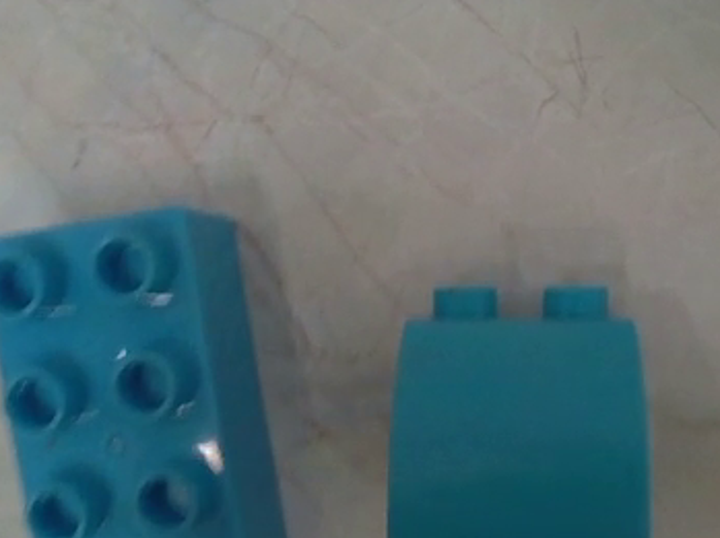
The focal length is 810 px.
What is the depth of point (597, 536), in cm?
9.7
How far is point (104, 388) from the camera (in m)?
0.11
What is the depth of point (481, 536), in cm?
9.8
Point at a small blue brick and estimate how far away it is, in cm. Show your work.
Location: (118, 316)
Endpoints: (18, 458), (264, 417)
Size in pixels = √((264 − 18)² + (458 − 417)²) = 249 px
Physical size ≈ 3.5 cm
Distance = focal length × physical size / size in pixels = 810 × 3.5 / 249 = 11.4 cm
